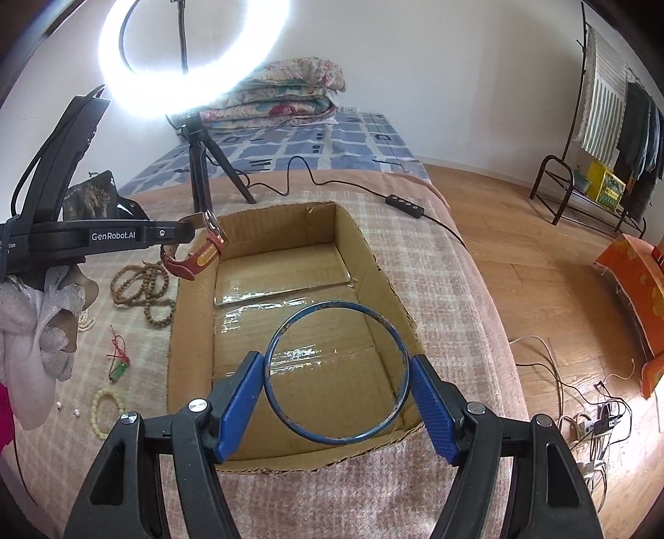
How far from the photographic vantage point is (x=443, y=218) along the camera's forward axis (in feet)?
1.343

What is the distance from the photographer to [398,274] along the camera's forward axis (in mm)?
297

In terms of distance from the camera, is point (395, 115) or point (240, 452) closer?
point (240, 452)

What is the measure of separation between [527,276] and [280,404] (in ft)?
3.247

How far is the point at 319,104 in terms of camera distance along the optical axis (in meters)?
0.866

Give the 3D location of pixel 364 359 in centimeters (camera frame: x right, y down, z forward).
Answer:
(2.8, 6.3, 21.8)

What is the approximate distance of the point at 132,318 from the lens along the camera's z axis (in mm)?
248

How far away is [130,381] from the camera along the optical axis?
195mm

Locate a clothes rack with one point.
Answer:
[573, 117]

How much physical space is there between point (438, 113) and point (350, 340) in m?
1.620

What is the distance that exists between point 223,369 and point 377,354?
142mm

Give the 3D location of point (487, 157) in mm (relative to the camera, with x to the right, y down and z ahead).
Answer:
(1060, -904, 1358)

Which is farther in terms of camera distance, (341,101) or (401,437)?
(341,101)

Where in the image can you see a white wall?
[436,75]

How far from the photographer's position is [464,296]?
0.897ft

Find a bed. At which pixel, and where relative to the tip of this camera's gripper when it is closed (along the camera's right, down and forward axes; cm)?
[332,141], offset (-0.5, -51.3, 60.3)

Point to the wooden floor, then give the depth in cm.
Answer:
[519,265], 81.4 cm

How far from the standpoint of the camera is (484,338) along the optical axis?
0.767 ft

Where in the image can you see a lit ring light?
(195, 54)

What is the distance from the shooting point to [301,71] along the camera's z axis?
2.363ft

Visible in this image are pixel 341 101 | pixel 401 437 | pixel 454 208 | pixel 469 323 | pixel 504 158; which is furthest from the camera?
pixel 504 158

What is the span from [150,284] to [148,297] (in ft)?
0.111

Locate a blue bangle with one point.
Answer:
[337,373]
